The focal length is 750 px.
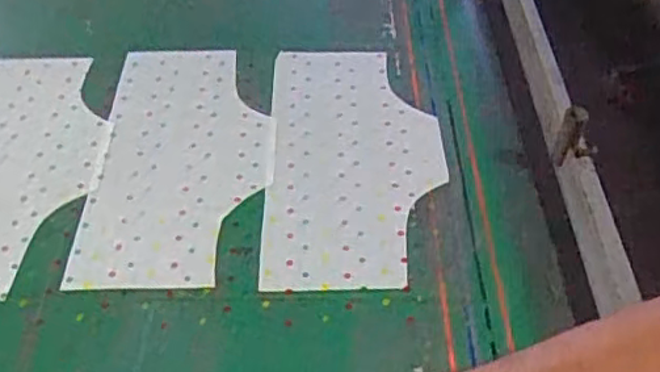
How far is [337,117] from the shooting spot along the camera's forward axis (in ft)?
2.483

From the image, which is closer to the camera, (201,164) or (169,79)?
(201,164)

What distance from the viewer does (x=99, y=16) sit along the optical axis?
3.047 feet

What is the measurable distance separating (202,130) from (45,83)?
199 millimetres

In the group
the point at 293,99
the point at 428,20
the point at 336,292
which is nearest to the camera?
the point at 336,292

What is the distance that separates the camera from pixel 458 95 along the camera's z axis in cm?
78.2

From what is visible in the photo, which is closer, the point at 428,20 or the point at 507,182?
the point at 507,182

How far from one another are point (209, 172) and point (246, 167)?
3.5 cm

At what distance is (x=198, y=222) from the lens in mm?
663

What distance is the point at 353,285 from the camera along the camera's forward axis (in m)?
0.609

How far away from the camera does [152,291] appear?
0.607 m

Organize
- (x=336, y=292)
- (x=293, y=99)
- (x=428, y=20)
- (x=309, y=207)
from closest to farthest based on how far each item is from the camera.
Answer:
(x=336, y=292)
(x=309, y=207)
(x=293, y=99)
(x=428, y=20)

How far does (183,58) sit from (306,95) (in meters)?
0.153

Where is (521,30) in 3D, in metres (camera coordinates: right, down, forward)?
(0.221, -0.178, 0.851)

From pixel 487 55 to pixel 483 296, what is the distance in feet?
1.102

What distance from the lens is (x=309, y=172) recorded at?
0.702m

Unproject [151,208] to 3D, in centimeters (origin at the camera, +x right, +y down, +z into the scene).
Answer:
(-16.0, 2.0, 67.3)

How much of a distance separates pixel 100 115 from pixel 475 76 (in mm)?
398

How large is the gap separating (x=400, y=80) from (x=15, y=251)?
16.49 inches

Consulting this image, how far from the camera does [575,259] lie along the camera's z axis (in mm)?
633

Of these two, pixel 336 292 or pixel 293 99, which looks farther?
pixel 293 99

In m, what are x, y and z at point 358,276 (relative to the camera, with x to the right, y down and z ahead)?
(0.024, 0.074, 0.614)

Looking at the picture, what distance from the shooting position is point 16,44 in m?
0.886
